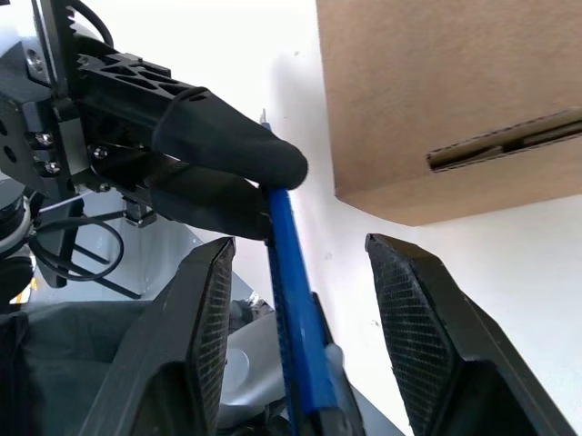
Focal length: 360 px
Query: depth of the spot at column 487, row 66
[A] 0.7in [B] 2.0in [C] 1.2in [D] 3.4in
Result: D
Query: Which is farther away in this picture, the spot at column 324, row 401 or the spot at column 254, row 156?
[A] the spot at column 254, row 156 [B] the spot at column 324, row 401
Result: A
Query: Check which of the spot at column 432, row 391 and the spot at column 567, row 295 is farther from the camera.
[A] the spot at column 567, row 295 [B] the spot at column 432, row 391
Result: A
